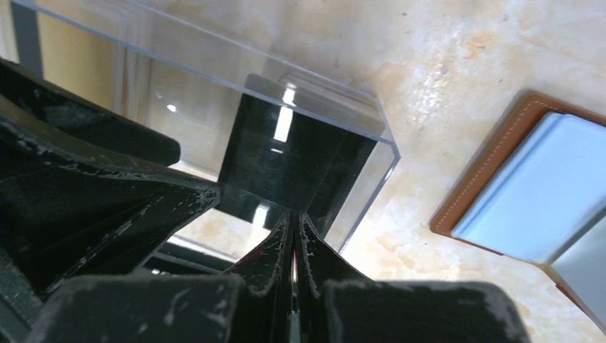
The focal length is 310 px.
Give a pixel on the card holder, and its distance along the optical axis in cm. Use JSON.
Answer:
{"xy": [529, 186], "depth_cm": 18.0}

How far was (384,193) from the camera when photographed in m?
0.206

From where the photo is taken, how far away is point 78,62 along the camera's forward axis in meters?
0.150

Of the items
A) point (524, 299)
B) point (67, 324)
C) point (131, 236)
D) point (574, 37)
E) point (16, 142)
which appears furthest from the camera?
point (524, 299)

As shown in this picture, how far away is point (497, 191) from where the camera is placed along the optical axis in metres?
0.185

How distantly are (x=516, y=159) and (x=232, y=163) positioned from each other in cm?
15.8

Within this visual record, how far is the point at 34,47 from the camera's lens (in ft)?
0.488

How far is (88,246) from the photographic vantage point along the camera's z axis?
0.099m

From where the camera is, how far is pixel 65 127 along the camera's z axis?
0.122m

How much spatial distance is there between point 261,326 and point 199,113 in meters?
0.167

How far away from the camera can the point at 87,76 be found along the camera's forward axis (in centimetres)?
15.3

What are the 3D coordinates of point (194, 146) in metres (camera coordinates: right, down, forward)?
(-0.073, -0.018, 0.206)

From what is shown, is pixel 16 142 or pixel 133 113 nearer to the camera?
pixel 16 142

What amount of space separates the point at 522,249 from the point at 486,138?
8.6cm

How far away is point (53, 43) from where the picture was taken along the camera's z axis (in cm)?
14.6

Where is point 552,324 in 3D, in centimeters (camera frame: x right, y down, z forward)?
(20.4, 12.4, 25.1)

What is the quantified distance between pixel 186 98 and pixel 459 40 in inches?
6.14

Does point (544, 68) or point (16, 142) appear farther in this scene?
point (544, 68)
